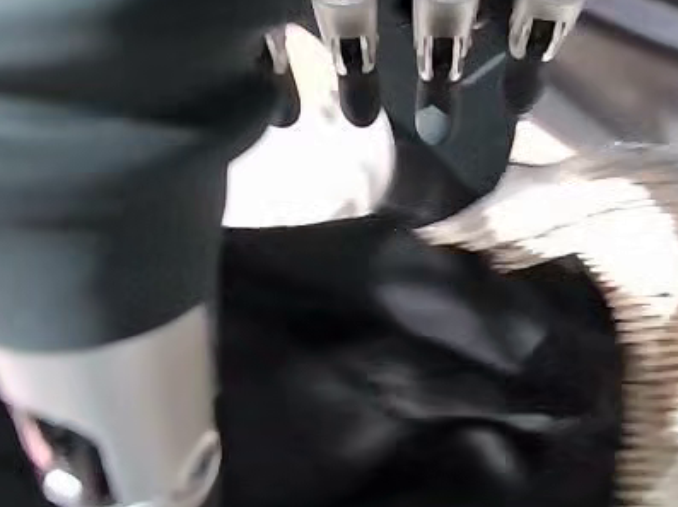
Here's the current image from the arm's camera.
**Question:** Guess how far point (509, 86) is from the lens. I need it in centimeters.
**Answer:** From where the picture was taken, point (509, 86) is about 15.4 cm away.

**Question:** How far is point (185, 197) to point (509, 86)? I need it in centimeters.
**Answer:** Point (185, 197) and point (509, 86) are 12.0 cm apart.

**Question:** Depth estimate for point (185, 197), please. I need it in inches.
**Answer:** From where the picture was taken, point (185, 197) is about 2.6 in away.

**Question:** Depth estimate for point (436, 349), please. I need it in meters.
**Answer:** The camera is separated from point (436, 349) by 0.178 m.

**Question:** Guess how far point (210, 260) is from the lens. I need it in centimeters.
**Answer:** Measured from the camera, point (210, 260) is 7.6 cm away.

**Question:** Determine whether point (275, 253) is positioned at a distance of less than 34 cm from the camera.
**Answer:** Yes

